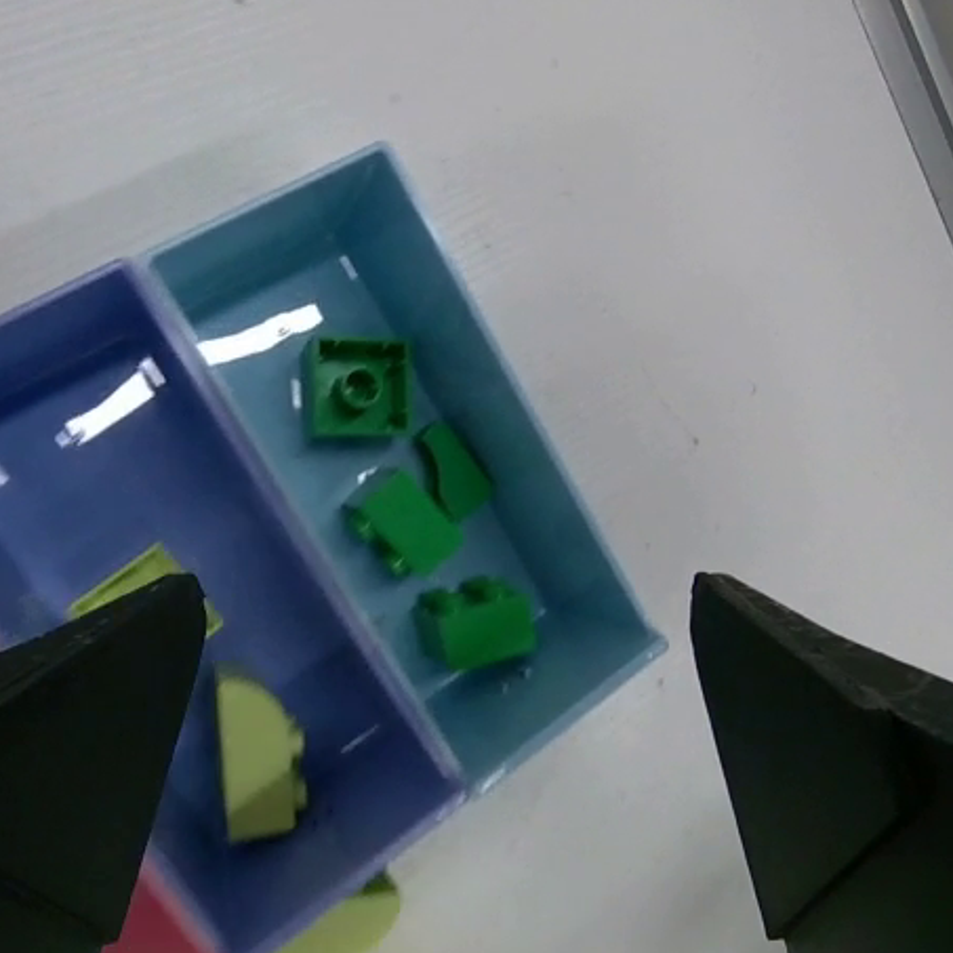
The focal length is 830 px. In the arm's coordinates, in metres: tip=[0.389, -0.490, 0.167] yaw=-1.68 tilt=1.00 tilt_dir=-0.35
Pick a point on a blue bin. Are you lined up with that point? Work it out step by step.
Blue bin: at (49, 444)
Where the gripper would land, going straight down: (354, 584)
Error right in the picture ~ -0.082 m
Error up in the picture ~ 0.042 m
Picture right, in the arm's axes = (cos(yaw), sin(yaw)) = (cos(-1.68), sin(-1.68)) = (-0.109, -0.994)
Picture up, in the arm's axes = (-sin(yaw), cos(yaw)) = (0.994, -0.109)
Move = error right * picture right + error up * picture up = -0.082 * (-0.109, -0.994) + 0.042 * (0.994, -0.109) = (0.051, 0.077) m
Target = tip + move = (0.389, -0.490) + (0.051, 0.077) = (0.440, -0.413) m
Length of the move = sqrt(0.051**2 + 0.077**2) = 0.092 m
Lined up (within 0.02 m)? 0.092 >= 0.02, so no
